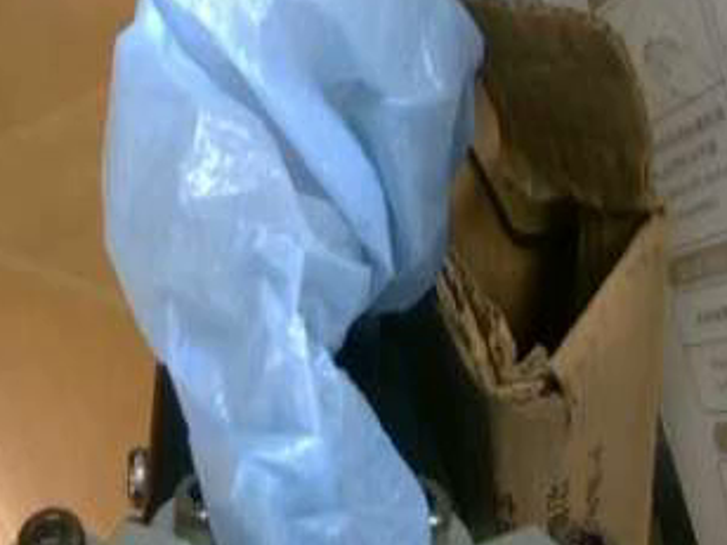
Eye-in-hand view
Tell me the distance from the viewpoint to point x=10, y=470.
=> About 41.1 cm
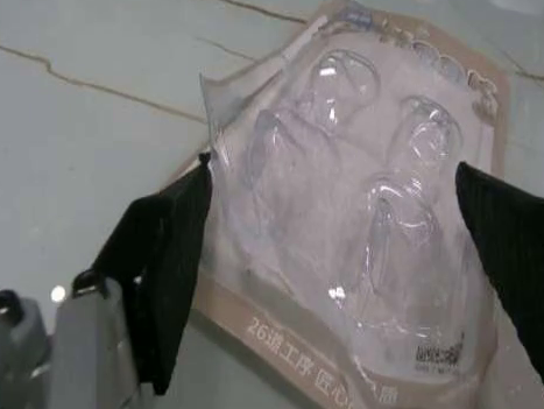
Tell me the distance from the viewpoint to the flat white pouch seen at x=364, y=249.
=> About 12.5 cm
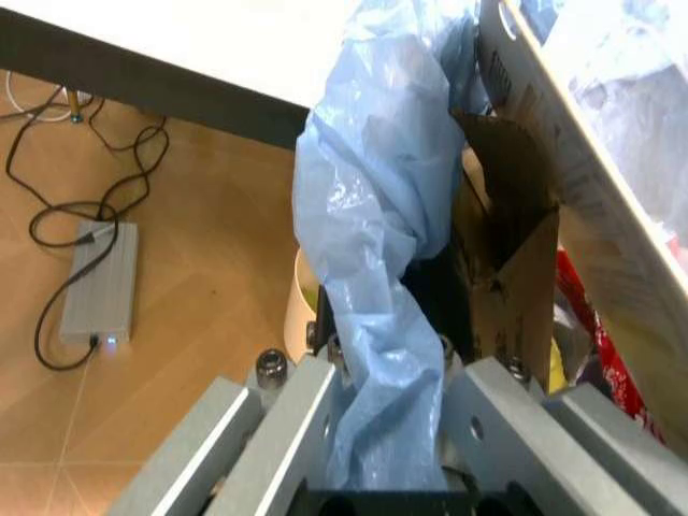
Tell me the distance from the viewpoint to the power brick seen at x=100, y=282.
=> About 85.1 cm
